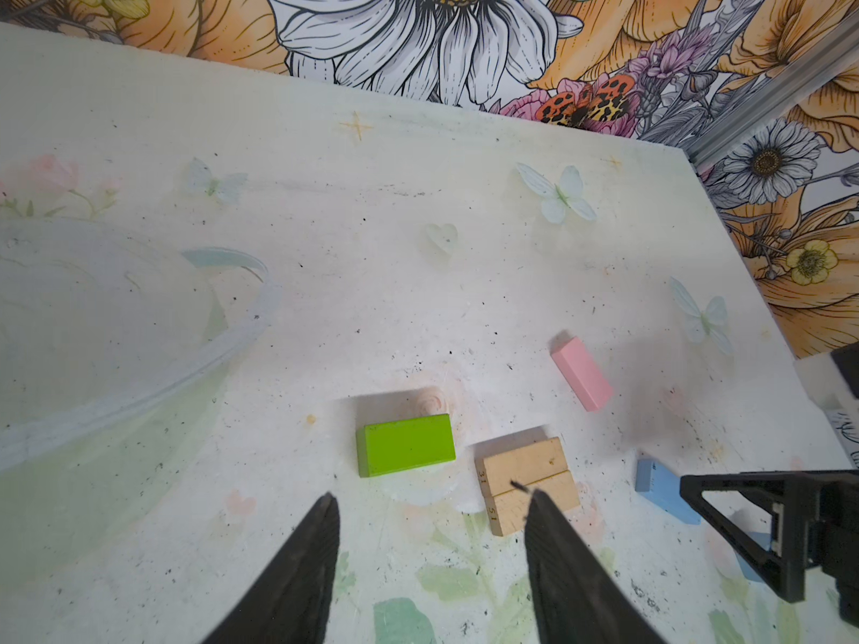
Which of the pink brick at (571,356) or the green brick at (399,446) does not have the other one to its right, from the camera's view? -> The pink brick
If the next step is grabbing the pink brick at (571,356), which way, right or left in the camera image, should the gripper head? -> Right
